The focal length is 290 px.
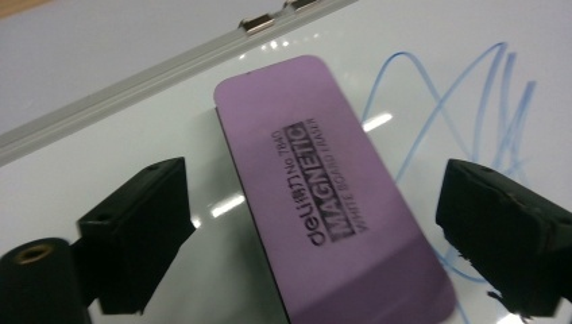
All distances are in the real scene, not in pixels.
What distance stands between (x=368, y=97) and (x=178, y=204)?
10.8cm

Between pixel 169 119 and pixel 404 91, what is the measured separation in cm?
12.3

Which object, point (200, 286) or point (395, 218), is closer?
point (395, 218)

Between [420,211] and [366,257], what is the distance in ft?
0.162

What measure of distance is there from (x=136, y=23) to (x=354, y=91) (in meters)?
0.149

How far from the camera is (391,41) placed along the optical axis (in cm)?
16.8

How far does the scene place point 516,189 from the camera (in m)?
0.071

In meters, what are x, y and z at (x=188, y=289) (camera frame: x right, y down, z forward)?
(-0.039, 0.051, 0.116)

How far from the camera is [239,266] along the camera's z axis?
12.0cm

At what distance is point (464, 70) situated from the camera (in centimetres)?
15.8

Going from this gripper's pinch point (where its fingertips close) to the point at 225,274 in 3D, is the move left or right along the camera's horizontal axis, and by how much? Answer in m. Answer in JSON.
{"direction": "left", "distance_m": 0.034}

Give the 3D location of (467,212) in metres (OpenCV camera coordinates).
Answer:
(0.051, 0.014, 0.082)

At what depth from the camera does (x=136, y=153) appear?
0.466ft

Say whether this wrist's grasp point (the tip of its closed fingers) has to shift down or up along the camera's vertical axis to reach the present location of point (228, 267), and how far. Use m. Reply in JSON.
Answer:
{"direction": "down", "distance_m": 0.036}

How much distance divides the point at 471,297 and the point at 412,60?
0.120 m

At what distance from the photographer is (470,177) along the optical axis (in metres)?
0.081

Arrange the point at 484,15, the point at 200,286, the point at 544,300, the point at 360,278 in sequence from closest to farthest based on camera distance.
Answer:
the point at 544,300 < the point at 360,278 < the point at 200,286 < the point at 484,15

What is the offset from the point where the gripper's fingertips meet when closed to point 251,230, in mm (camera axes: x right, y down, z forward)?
(-24, 22, 12)

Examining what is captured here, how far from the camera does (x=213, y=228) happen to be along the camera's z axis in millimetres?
126

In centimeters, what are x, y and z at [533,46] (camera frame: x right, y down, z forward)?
(14.0, -6.5, 16.4)

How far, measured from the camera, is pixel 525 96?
150mm

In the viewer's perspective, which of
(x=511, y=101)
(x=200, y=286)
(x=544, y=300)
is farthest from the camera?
(x=511, y=101)

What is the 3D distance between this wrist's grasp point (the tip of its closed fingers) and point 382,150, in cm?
4.6

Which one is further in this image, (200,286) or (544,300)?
(200,286)

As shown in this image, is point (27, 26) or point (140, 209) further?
point (27, 26)

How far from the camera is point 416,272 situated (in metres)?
0.090

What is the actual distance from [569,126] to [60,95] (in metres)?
0.272
